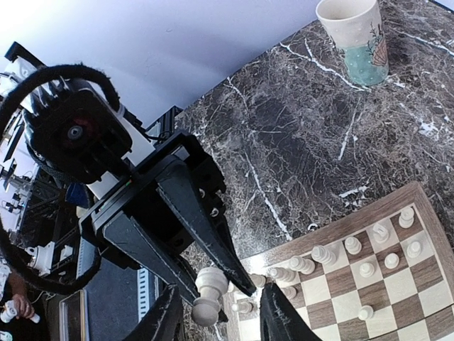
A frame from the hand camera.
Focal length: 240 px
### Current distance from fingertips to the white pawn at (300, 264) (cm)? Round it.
16 cm

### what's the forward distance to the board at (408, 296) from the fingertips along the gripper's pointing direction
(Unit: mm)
39 mm

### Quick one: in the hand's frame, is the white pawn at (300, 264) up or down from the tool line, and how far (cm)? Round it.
9 cm down

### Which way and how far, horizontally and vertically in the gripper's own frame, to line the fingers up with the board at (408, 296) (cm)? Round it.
19 cm right; 10 cm down

